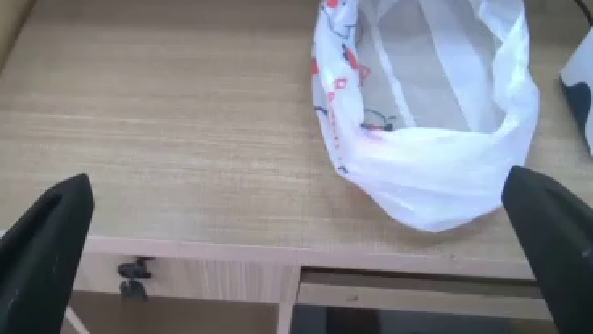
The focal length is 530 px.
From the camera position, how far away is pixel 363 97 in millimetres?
546

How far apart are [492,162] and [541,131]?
0.151m

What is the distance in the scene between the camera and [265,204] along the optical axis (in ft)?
1.496

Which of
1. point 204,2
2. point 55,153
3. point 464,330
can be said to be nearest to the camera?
point 55,153

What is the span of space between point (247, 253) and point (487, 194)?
196 millimetres

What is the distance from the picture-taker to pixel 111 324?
2.568ft

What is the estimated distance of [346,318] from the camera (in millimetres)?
1130

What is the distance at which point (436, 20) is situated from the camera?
0.618m

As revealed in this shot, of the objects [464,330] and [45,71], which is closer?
[45,71]

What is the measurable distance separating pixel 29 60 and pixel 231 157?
0.812ft

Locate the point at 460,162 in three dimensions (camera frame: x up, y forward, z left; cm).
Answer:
(0.2, 40.9, -12.0)

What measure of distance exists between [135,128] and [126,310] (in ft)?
1.556

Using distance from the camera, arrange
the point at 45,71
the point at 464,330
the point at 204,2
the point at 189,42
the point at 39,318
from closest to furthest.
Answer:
the point at 39,318 → the point at 45,71 → the point at 189,42 → the point at 204,2 → the point at 464,330

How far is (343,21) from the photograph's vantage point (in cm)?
55.8

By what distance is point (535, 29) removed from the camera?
0.635 m

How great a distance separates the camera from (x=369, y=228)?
0.452 meters

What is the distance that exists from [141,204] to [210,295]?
0.145 m

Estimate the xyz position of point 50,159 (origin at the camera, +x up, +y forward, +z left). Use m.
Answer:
(0.007, 0.465, 0.221)

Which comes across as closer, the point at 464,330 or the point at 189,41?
the point at 189,41

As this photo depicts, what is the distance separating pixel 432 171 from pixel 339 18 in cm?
21.8

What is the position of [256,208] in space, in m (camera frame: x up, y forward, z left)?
(-0.037, 0.453, 0.034)

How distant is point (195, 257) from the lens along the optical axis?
0.441 meters

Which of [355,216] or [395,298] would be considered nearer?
[355,216]
